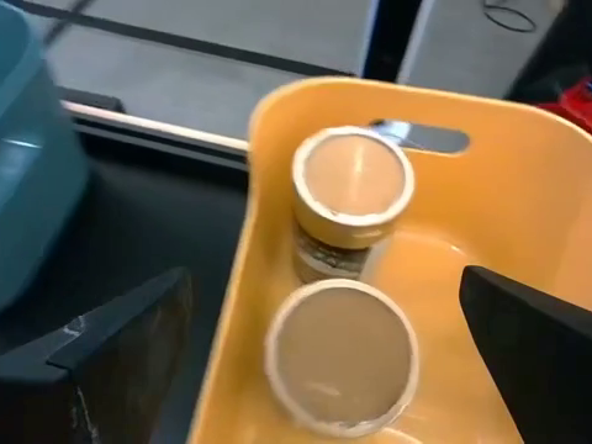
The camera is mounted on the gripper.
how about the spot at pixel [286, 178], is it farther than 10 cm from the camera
Yes
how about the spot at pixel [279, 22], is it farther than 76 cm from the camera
Yes
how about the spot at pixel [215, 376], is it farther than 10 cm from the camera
Yes
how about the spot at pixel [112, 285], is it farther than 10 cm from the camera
Yes
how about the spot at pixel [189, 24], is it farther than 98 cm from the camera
Yes
